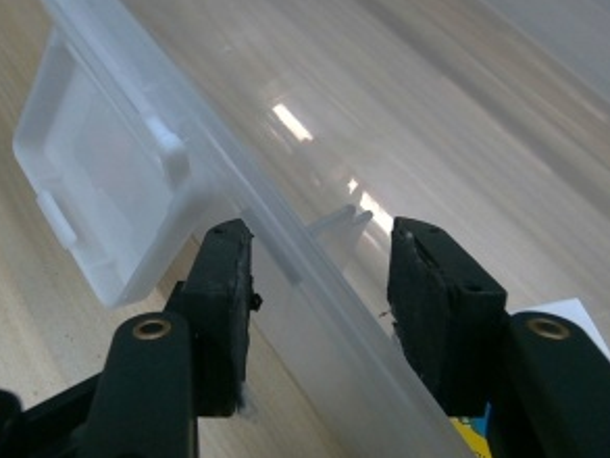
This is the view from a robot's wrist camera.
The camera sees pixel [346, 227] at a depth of 195 mm.
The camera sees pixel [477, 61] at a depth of 247 mm.
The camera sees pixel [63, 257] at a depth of 177 mm.
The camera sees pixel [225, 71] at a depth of 227 mm.
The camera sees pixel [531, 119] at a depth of 232 mm.
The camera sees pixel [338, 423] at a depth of 160 mm.
